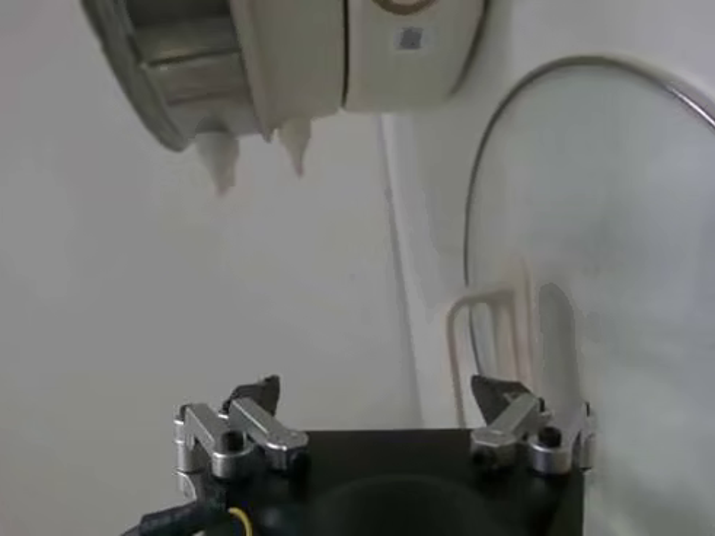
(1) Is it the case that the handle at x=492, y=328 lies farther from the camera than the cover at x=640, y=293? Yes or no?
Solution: yes
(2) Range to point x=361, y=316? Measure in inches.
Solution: about 27.4 inches
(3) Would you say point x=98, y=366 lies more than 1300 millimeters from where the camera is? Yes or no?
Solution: no
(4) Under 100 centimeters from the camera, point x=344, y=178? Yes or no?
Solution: yes
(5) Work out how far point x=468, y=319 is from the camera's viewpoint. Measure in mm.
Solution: about 424 millimeters
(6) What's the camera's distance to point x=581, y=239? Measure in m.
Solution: about 0.230 meters
